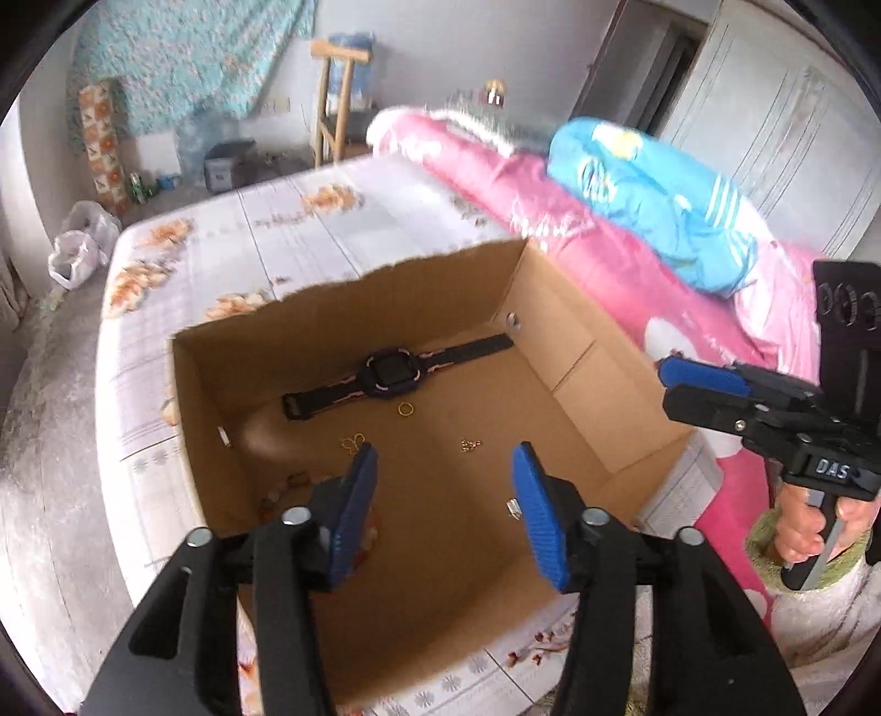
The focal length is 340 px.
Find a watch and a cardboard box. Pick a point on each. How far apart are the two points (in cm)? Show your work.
Watch: at (394, 376), depth: about 28.3 cm
Cardboard box: at (573, 358), depth: about 28.6 cm
Offset in the image plane: about 15.8 cm
Depth offset = 28.6 - 28.3 = 0.3 cm
Total distance = sqrt(offset in the image plane^2 + depth offset^2) = sqrt(15.8^2 + 0.3^2) = 15.8 cm
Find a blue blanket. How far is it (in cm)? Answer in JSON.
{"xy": [656, 204], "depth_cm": 51.3}
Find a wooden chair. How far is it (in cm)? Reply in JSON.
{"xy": [343, 108], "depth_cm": 66.8}
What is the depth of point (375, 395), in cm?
27.7
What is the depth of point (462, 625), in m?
0.153
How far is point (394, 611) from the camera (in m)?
0.191
